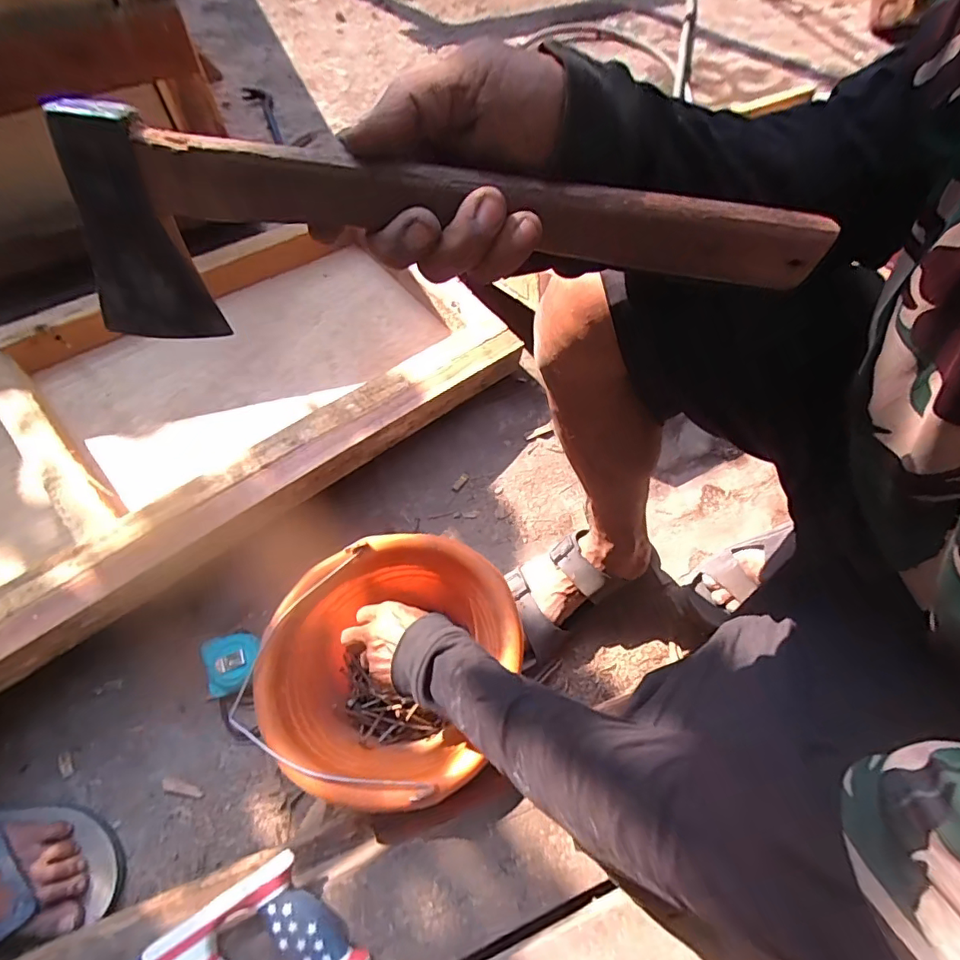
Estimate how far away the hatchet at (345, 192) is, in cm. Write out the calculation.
Edge pixels: (46, 120), (835, 243)
Real size: about 36.4 cm
Size in the image = sqrt((835 - 46)^2 + (243 - 120)^2) = 799 px
Focal length: about 510 px
Distance from the camera = focal length * real size / size in the image = 510 * 36.4 / 799 = 23.2 cm
